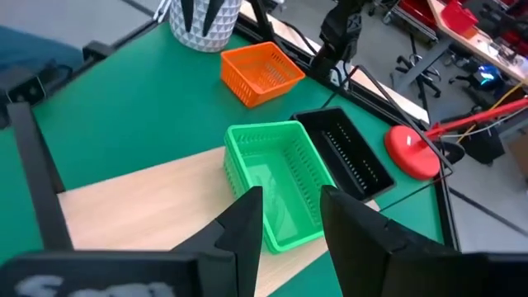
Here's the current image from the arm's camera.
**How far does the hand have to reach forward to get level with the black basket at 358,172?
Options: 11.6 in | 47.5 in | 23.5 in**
11.6 in

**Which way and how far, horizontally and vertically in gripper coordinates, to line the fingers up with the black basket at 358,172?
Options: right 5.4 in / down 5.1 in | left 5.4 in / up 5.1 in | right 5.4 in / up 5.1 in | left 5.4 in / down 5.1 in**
right 5.4 in / down 5.1 in

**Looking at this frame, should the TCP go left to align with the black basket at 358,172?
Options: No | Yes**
No

